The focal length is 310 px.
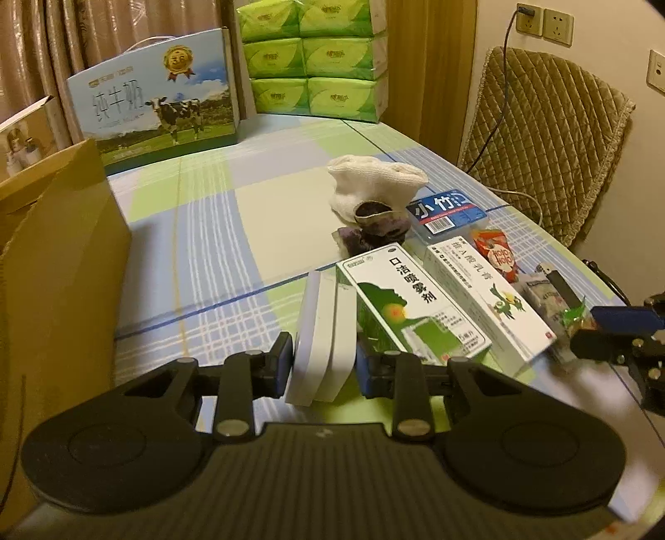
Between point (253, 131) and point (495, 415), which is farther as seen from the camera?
point (253, 131)

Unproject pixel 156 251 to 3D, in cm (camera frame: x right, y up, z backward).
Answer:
(-17.5, 1.3, -29.2)

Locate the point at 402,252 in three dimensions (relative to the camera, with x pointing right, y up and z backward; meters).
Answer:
(0.061, 0.009, -0.236)

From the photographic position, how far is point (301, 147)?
455 mm

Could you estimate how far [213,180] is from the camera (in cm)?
39.3

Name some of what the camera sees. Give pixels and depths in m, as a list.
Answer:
- white rounded plastic case [322, 336]: 0.138 m

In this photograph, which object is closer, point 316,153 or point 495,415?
point 495,415

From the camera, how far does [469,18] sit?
0.598m

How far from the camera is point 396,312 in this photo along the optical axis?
0.639 ft

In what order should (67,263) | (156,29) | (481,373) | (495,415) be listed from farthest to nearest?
(156,29)
(67,263)
(481,373)
(495,415)

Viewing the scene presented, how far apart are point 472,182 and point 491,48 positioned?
611mm

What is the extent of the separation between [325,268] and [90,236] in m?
0.208

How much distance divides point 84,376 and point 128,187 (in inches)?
13.73

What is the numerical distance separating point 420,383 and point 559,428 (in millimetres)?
42

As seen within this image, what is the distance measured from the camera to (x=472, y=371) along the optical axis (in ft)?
0.280

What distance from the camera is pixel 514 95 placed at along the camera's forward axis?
1.943 feet

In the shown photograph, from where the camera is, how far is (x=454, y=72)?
716 millimetres

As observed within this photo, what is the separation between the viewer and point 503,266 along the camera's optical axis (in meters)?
0.239
